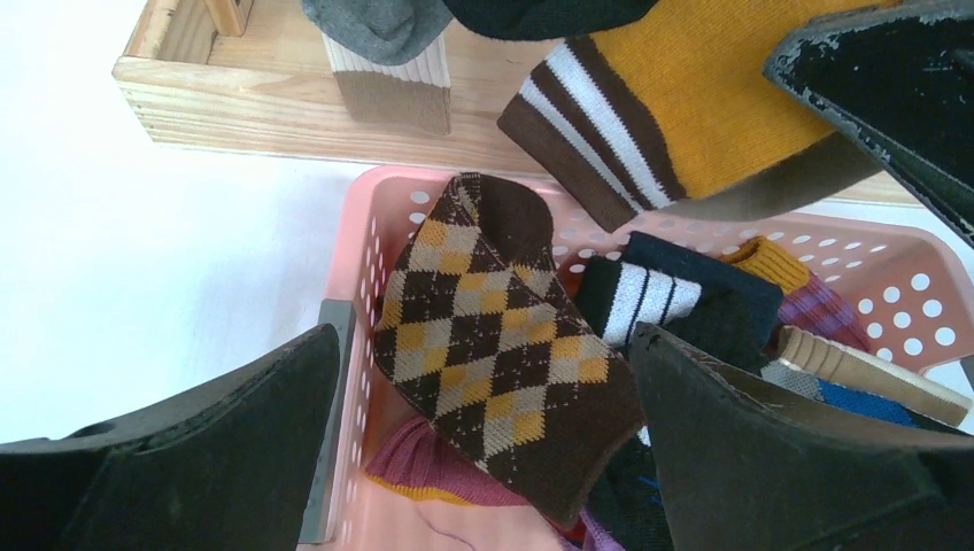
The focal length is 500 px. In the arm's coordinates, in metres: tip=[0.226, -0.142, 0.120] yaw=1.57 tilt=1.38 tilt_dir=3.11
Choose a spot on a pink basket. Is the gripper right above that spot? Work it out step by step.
Pink basket: pixel (380, 254)
Going straight down, the gripper lands at: (457, 395)
Offset right in the picture ≈ -0.038 m
Offset up in the picture ≈ 0.065 m
Picture right, in the arm's axes = (cos(yaw), sin(yaw)) = (cos(1.57), sin(1.57)) = (0.001, 1.000)
Picture up, in the arm's axes = (-sin(yaw), cos(yaw)) = (-1.000, 0.001)
Move = offset right · picture right + offset up · picture up = -0.038 · (0.001, 1.000) + 0.065 · (-1.000, 0.001) = (-0.065, -0.038) m
Goal = tip + move = (0.226, -0.142) + (-0.065, -0.038) = (0.161, -0.180) m
Distance to move = √((-0.065)² + (-0.038)²) = 0.075 m
Lined up (within 0.02 m)? 0.075 ≥ 0.02, so no
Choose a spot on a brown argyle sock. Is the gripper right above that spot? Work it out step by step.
Brown argyle sock: pixel (494, 346)
Going straight down, the gripper lands at: (457, 395)
Offset right in the picture ≈ 0.016 m
Offset up in the picture ≈ 0.024 m
Picture right, in the arm's axes = (cos(yaw), sin(yaw)) = (cos(1.57), sin(1.57)) = (0.001, 1.000)
Picture up, in the arm's axes = (-sin(yaw), cos(yaw)) = (-1.000, 0.001)
Move = offset right · picture right + offset up · picture up = 0.016 · (0.001, 1.000) + 0.024 · (-1.000, 0.001) = (-0.024, 0.016) m
Goal = tip + move = (0.226, -0.142) + (-0.024, 0.016) = (0.202, -0.126) m
Distance to move = √((-0.024)² + 0.016²) = 0.029 m
Lined up (within 0.02 m)? 0.029 ≥ 0.02, so no
